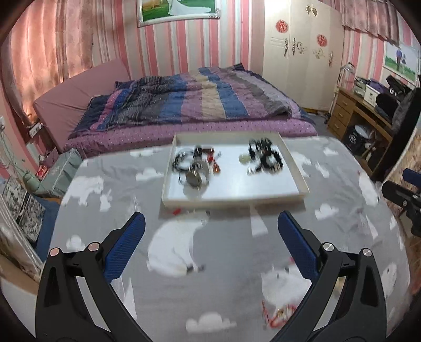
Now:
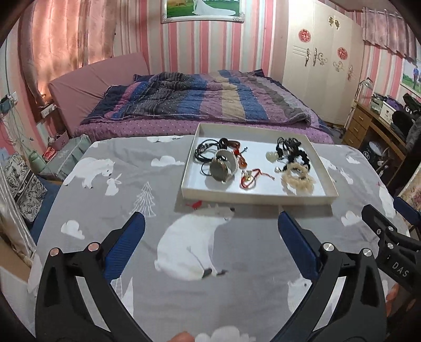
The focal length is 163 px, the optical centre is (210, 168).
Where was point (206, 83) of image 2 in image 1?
[186, 84]
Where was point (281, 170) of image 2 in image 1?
[254, 171]
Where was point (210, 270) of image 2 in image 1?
[192, 267]
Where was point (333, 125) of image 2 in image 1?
[317, 112]
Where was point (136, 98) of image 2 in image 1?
[119, 107]
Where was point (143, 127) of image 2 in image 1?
[128, 136]
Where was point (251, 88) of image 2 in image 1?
[231, 84]
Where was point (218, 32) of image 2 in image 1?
[195, 30]
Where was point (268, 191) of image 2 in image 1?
[240, 193]
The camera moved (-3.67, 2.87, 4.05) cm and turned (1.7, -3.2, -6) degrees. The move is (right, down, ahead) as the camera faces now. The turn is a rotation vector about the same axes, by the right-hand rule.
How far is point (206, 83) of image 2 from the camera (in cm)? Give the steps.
Same point in image 1: (186, 84)
Lens distortion: too large to triangulate
Estimated depth ~ 151.7 cm
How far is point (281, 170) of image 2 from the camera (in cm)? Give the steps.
Same point in image 1: (254, 171)
Lens distortion: too large to triangulate
Estimated depth ~ 36.2 cm
